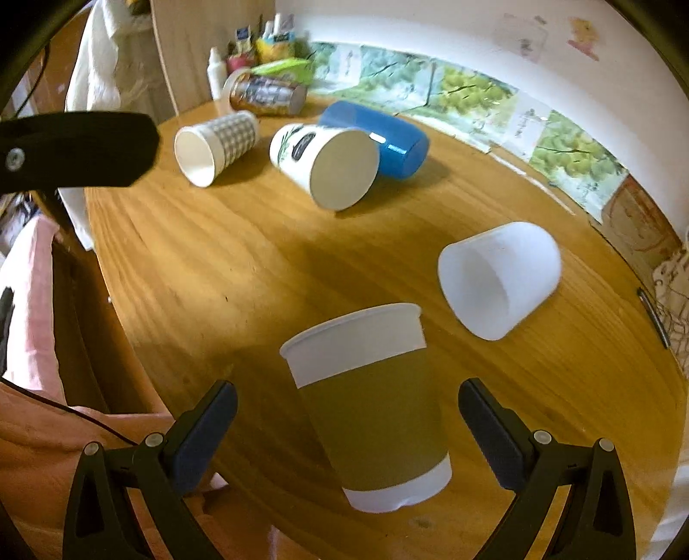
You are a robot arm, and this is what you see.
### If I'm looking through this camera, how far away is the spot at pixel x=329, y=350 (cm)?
9.5

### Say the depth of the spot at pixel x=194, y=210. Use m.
0.222

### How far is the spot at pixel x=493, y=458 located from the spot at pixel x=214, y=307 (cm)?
18.7

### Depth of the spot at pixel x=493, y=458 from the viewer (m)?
0.073

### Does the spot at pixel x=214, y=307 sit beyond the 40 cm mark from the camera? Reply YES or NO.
NO.

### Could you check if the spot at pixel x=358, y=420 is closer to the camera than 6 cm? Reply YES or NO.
NO.

